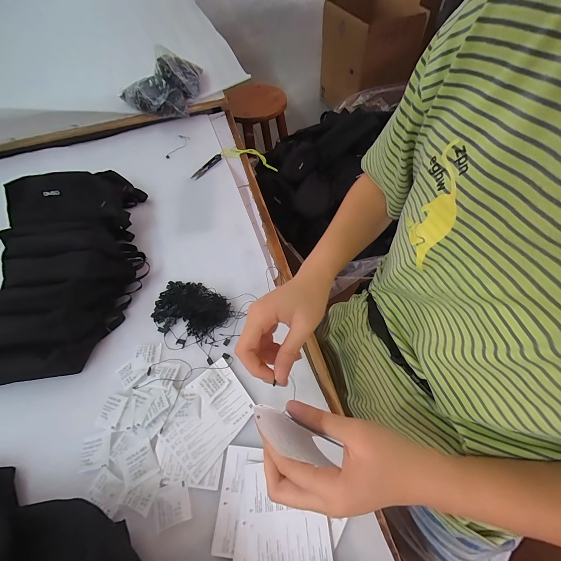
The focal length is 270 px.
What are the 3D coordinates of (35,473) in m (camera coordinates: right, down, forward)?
(-0.307, 0.242, 0.336)

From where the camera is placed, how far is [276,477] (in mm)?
212

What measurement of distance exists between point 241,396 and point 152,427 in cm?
12.0

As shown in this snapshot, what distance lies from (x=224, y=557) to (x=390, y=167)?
1.501 feet

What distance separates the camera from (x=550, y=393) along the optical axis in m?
0.17

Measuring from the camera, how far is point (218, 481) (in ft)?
1.04

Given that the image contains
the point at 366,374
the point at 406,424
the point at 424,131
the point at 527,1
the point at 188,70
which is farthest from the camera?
the point at 188,70

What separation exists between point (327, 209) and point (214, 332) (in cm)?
51.0

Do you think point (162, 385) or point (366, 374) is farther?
point (162, 385)

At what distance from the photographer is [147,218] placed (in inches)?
22.02

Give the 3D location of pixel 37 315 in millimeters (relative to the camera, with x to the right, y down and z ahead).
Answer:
(-344, 50, 381)

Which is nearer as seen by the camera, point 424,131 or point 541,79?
point 541,79

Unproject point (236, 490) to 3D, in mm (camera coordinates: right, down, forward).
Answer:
(-51, 243, 311)

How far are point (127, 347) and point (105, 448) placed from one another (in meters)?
0.13

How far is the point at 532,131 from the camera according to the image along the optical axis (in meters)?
0.17

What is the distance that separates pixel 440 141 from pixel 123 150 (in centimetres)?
72.5

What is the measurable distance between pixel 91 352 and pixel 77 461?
14.3 cm

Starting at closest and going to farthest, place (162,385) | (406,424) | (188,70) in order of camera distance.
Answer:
(406,424) < (162,385) < (188,70)

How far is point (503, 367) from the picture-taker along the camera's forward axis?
19.5 centimetres

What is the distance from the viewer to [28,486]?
0.33m

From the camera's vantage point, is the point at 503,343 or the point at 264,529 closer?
the point at 503,343

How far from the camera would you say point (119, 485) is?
0.32 meters

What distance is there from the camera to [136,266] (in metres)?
0.48
